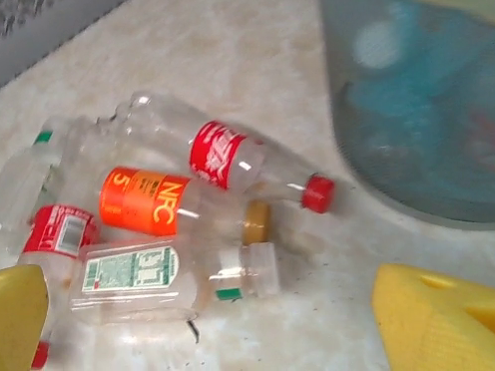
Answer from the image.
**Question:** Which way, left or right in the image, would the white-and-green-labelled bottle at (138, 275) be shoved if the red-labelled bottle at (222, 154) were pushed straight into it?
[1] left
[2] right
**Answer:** 1

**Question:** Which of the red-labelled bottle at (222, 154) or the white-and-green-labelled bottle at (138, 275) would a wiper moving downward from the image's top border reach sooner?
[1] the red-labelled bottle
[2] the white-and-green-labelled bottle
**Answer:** 1

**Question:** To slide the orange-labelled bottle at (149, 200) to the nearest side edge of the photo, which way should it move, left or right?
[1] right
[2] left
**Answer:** 2

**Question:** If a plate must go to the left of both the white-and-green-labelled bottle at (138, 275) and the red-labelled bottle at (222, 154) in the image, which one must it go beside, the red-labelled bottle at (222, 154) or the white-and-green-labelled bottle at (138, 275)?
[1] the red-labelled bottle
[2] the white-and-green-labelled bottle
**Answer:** 2

